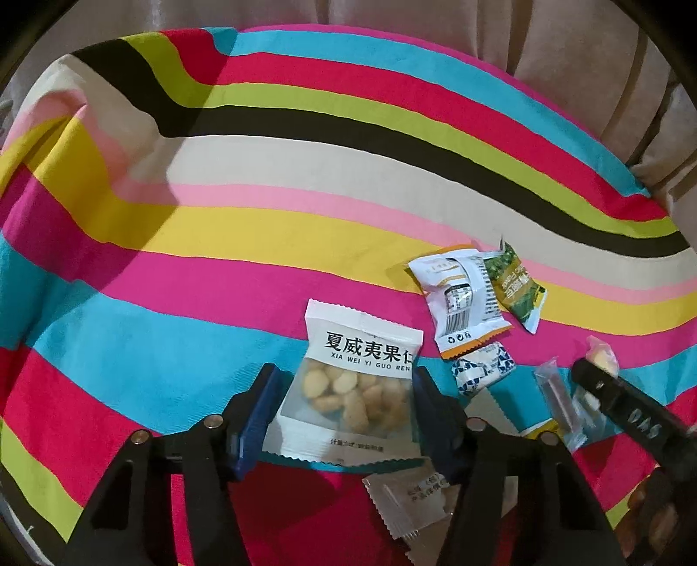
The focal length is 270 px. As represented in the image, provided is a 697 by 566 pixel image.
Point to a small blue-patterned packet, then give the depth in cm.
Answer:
[484, 374], 12.7 cm

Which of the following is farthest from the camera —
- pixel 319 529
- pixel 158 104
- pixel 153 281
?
pixel 158 104

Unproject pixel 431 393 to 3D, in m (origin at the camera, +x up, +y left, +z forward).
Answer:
(-0.036, -0.032, 0.094)

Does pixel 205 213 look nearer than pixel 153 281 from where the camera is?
No

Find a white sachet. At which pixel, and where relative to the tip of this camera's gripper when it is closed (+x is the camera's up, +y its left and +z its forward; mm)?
[409,500], offset (-50, -27, -42)

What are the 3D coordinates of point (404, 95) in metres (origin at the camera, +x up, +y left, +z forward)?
(0.233, -0.067, 0.238)

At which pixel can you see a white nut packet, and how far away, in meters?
(357,383), 0.117 meters

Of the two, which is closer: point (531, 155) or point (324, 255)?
point (324, 255)

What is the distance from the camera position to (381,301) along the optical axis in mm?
159

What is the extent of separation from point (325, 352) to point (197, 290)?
0.283 ft

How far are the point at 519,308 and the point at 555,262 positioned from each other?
11.6 cm

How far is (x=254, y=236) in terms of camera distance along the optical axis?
16.8 centimetres

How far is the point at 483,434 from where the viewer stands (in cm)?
6.9

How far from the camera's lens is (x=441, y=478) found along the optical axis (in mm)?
91

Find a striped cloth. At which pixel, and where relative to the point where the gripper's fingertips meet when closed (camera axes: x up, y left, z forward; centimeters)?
(217, 227), offset (8.5, 8.9, 3.7)

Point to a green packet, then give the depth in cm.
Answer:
(515,287), 17.1 cm

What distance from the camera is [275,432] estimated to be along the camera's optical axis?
0.332ft

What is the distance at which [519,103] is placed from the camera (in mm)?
244

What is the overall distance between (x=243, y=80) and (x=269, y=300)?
0.891ft

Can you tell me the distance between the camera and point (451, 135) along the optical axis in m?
0.244

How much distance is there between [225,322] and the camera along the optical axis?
0.443 feet

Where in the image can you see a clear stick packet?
(557,396)

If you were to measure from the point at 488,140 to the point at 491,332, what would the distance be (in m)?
0.251
